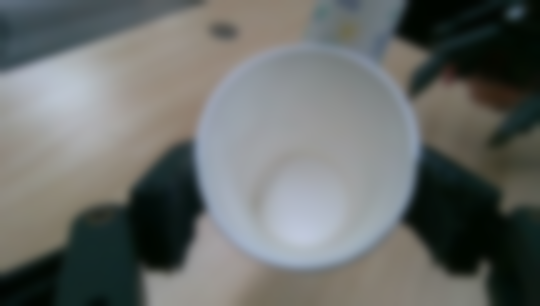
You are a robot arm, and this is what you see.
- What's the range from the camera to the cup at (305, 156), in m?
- 0.146 m
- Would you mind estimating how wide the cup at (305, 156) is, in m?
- 0.069 m
